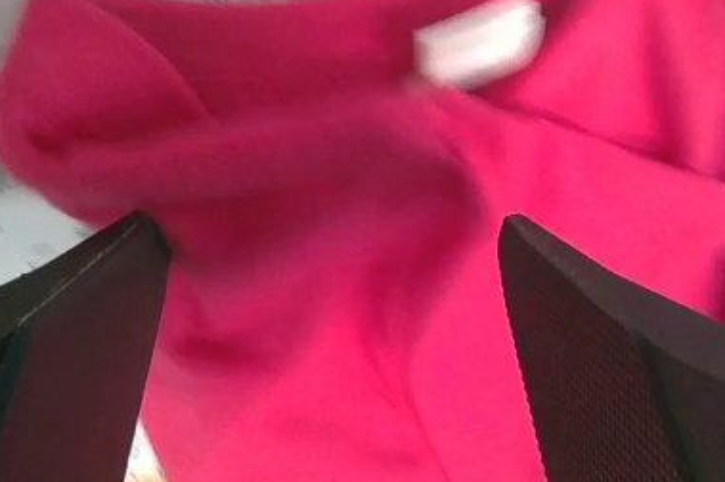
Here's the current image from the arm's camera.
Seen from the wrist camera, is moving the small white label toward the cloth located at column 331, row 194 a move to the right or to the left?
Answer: Left.
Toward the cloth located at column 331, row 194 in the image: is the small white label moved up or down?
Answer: Down.
